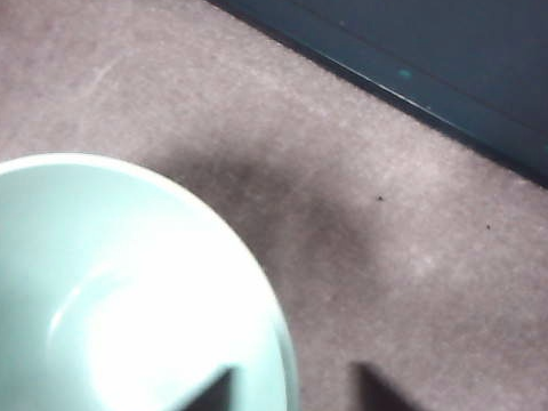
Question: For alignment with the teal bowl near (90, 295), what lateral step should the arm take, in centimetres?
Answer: Roughly 6.7 cm left for the teal bowl near (90, 295).

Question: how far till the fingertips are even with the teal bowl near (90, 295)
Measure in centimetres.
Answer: The teal bowl near (90, 295): 4.9 cm.

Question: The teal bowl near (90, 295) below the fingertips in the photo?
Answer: No.

